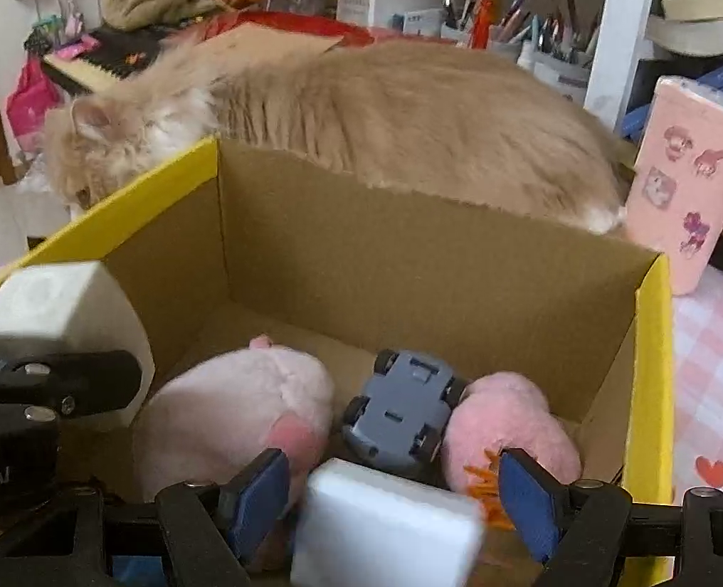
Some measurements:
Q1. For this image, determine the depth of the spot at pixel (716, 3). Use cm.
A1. 36.2 cm

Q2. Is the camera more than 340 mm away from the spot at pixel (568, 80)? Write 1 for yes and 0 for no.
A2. 1

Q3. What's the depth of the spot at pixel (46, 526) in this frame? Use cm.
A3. 7.4 cm

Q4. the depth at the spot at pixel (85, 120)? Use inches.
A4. 13.7 in

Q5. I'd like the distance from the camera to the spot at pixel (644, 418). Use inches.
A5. 5.7 in

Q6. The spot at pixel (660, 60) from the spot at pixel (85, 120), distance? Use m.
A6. 0.525 m

